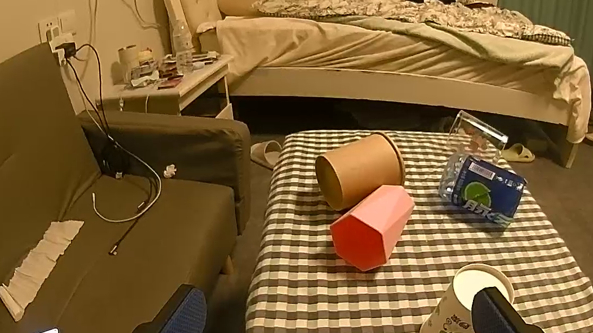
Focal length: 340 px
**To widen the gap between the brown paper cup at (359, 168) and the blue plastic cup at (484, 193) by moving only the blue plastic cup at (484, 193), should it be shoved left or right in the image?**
Right.

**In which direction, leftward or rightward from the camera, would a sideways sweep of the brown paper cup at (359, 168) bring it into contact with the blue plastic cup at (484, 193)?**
Rightward.

